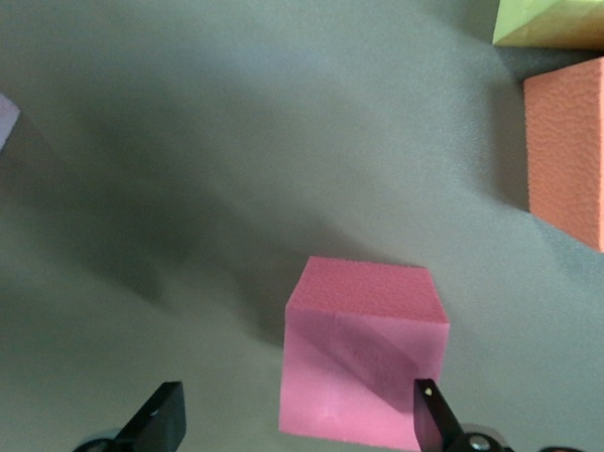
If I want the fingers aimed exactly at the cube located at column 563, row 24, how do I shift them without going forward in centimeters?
right 8.8 centimetres; up 13.5 centimetres

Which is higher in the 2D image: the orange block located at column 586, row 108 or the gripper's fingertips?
the orange block located at column 586, row 108

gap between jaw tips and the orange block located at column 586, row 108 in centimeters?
approximately 14.4 centimetres

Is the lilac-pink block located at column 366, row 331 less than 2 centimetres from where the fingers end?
no

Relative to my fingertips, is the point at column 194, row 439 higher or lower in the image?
lower

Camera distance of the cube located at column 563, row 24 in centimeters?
approximately 12.6 centimetres

